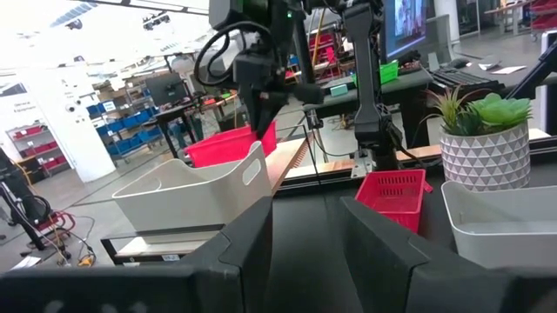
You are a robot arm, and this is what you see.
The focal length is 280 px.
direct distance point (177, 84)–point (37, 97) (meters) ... 2.076
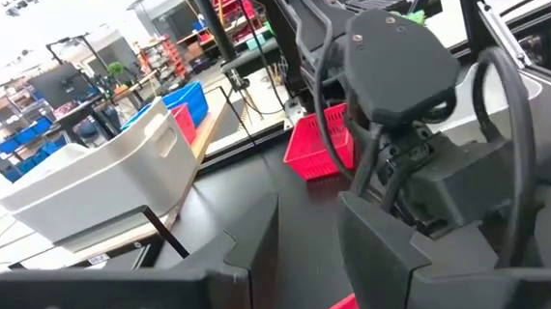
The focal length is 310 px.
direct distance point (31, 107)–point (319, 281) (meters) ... 4.642
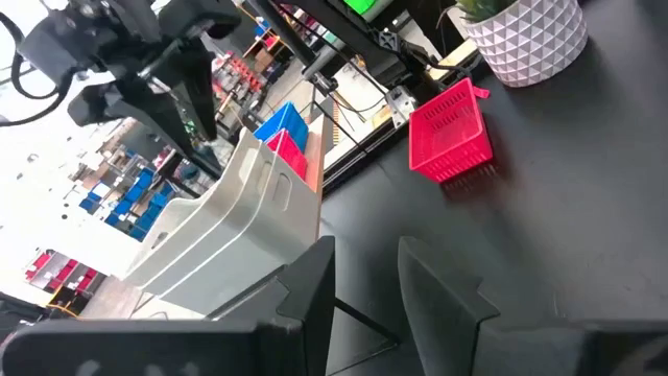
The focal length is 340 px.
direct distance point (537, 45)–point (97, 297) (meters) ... 5.625
